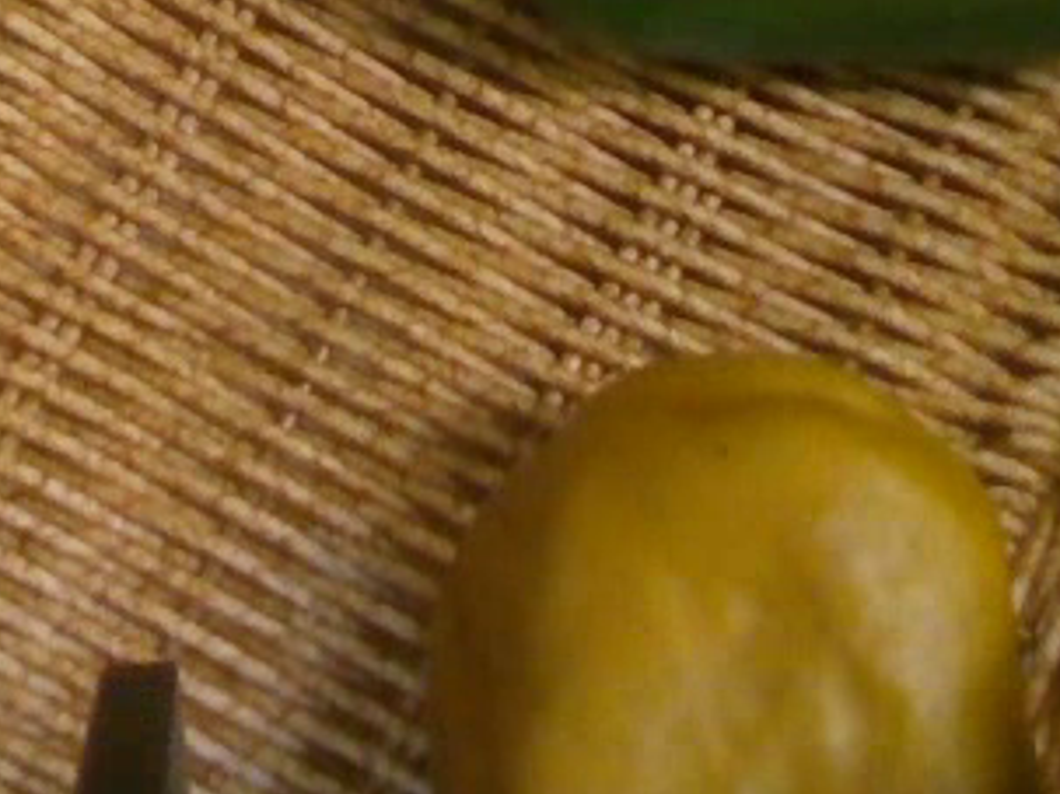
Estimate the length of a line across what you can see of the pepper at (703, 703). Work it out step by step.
Actual size ≈ 5.8 cm
Endpoints: (434, 722), (1020, 681)
Apparent size = sqrt((1020 - 434)^2 + (722 - 681)^2) = 587 px
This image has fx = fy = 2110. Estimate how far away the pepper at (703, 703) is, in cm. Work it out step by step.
Depth = focal length * actual size / apparent size = 2110 * 5.8 / 587 = 20.8 cm
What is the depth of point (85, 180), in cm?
27.1
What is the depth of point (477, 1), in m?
0.276
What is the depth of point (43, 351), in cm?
26.6
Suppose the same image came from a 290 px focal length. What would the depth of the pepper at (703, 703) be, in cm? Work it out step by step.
Depth = focal length * actual size / apparent size = 290 * 5.8 / 587 = 2.9 cm
